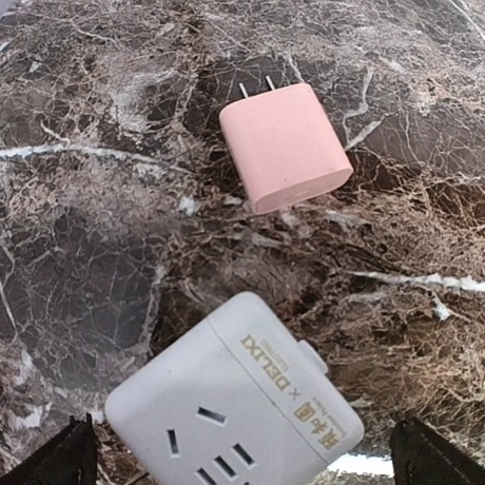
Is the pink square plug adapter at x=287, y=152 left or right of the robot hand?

Hmm, right.

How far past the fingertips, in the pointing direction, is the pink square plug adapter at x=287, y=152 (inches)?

It's 2.9 inches.

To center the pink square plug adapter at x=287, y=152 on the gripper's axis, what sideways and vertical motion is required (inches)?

Go 0.6 inches to the right and 2.7 inches up.

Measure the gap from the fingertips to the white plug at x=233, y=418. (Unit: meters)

My estimate: 0.012 meters.

